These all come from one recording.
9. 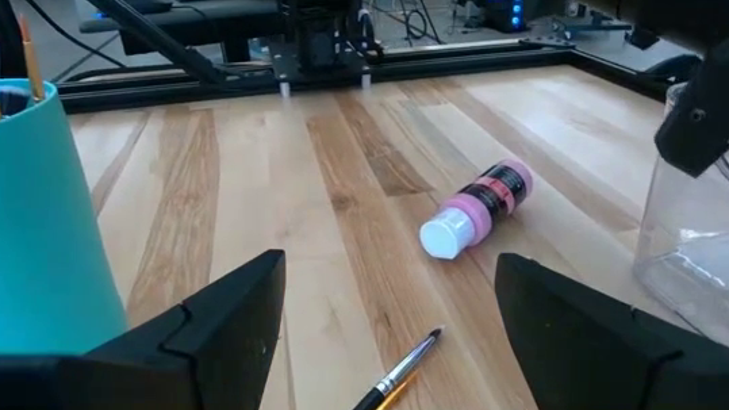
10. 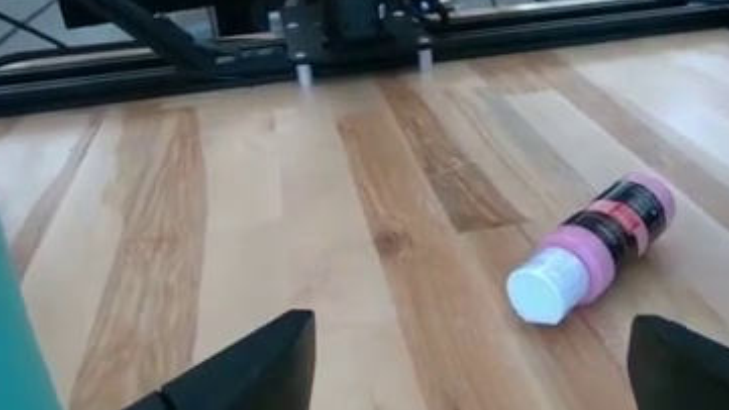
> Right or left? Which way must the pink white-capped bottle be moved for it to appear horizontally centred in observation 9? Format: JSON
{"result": "left"}
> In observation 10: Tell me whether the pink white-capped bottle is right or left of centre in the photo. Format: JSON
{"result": "right"}
